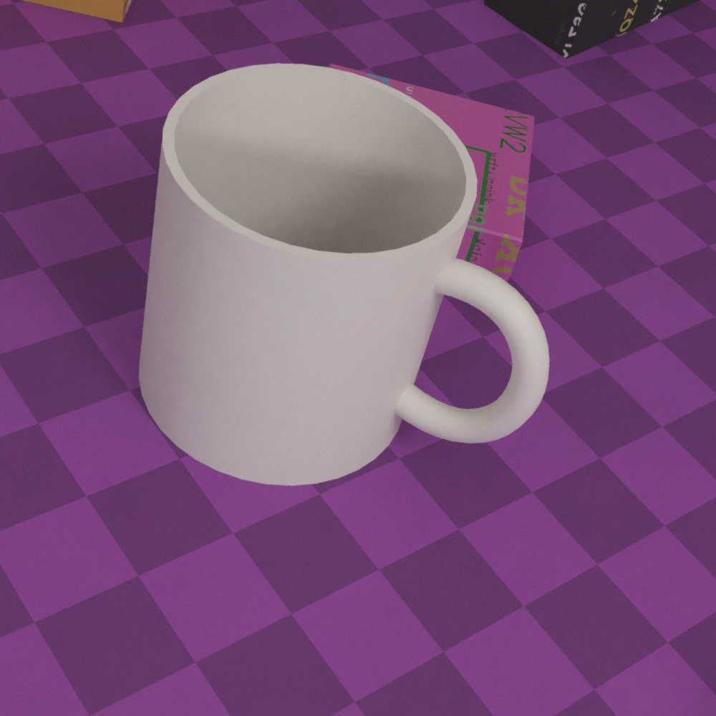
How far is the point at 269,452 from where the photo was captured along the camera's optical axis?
34.7cm

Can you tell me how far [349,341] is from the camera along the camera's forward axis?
31.9 centimetres

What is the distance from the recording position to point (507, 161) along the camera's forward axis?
17.59 inches

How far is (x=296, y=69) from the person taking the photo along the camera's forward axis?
0.351 meters

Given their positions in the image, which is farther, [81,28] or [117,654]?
[81,28]

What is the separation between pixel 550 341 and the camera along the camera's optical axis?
1.391 feet

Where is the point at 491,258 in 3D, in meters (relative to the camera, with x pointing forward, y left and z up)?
(0.424, -0.046, 0.034)

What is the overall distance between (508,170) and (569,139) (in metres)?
0.082

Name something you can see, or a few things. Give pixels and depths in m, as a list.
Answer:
- mug [303, 322]: 0.311 m

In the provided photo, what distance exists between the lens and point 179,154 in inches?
13.30

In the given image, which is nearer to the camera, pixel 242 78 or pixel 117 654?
pixel 117 654

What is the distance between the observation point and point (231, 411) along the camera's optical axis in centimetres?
33.8

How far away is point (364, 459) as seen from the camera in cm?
36.5

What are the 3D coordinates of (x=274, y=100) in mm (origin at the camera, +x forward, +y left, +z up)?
(357, 24, 74)

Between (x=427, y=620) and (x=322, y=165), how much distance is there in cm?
13.9

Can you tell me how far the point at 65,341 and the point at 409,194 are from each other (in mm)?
115

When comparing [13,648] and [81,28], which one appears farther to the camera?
[81,28]

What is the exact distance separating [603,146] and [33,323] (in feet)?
0.835
